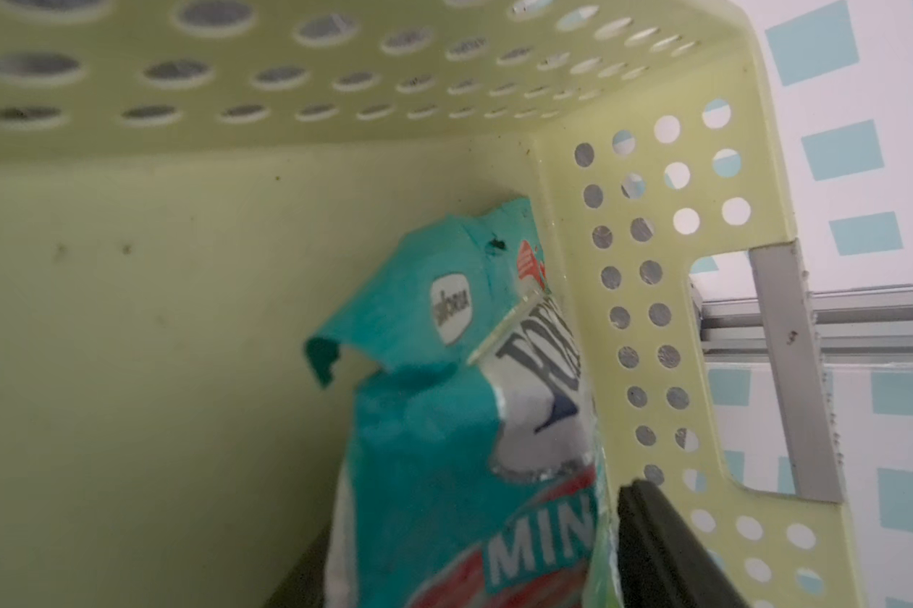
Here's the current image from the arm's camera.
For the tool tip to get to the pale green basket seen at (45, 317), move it 72 millimetres left, 46 millimetres up and 0 millimetres back.
